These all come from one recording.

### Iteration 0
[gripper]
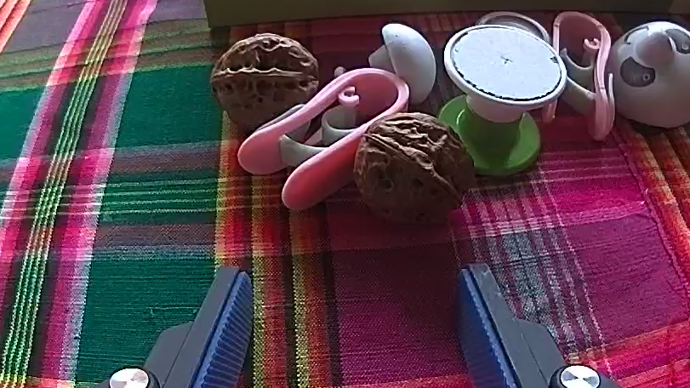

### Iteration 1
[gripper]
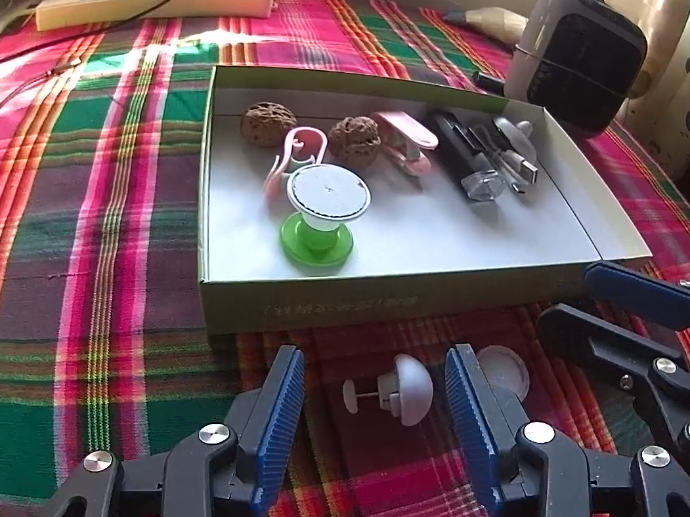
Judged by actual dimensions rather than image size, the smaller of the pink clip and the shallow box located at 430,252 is the pink clip.
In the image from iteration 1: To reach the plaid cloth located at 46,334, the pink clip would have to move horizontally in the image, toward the left.
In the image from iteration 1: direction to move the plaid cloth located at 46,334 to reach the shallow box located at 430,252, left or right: right
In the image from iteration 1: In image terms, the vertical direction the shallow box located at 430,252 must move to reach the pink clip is up.
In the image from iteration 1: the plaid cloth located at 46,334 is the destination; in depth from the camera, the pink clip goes closer
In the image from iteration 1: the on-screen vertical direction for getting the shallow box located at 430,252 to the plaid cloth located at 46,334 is down
